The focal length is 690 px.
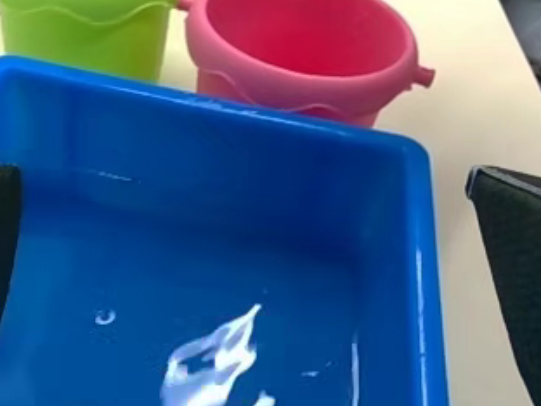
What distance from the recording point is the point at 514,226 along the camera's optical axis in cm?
8.9

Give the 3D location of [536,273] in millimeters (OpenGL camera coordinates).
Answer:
(31, -8, -83)

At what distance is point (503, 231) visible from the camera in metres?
0.092

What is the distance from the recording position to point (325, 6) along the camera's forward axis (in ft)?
1.119

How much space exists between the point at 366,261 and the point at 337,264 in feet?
0.051

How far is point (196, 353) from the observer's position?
0.267 meters

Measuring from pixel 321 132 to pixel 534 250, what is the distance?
19.9 cm

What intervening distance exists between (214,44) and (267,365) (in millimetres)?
135

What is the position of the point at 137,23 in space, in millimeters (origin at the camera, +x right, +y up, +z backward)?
(-64, 85, -316)

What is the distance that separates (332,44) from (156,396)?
0.649 ft

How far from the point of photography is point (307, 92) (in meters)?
0.282

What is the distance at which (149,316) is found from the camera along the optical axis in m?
0.276

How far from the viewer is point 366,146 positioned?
11.06 inches

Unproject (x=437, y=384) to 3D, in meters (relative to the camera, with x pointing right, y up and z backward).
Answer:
(0.048, -0.053, -0.207)

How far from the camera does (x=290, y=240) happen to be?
0.313 metres

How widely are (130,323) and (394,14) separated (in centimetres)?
18.6

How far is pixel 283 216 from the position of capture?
1.002ft

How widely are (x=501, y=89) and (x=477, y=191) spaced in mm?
407
